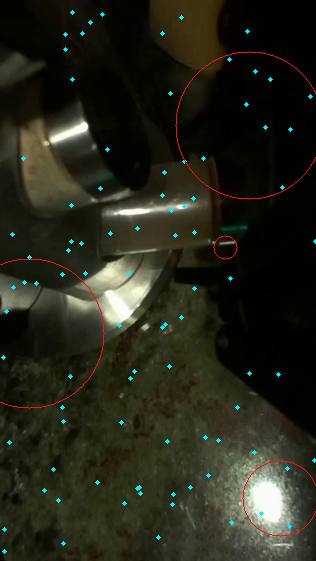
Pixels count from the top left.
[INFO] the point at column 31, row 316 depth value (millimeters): 218
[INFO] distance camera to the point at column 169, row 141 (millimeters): 249
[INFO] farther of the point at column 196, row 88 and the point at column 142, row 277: point at column 196, row 88
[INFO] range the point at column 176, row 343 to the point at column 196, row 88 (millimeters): 186
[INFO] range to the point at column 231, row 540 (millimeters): 192
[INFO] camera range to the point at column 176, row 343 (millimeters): 224
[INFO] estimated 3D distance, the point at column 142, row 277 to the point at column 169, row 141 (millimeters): 107
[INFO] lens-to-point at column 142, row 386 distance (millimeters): 224
